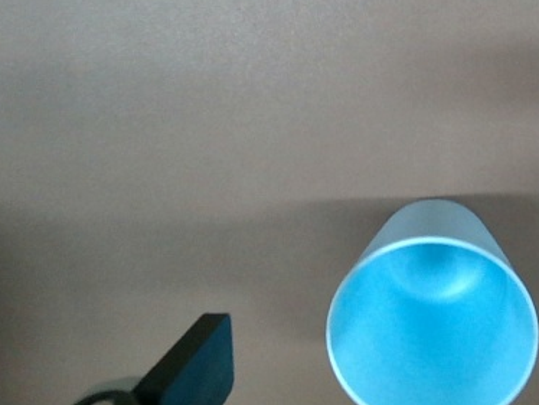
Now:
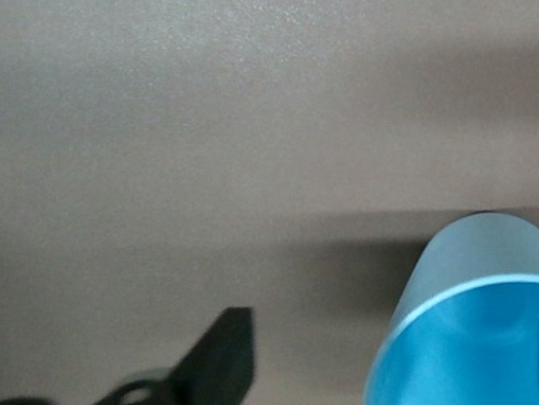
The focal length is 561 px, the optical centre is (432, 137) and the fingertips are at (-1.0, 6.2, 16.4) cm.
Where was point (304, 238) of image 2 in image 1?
[291, 220]
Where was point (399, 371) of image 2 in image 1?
[354, 310]
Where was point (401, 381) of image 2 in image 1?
[356, 316]
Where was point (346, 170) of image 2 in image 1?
[323, 167]
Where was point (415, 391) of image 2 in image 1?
[368, 323]
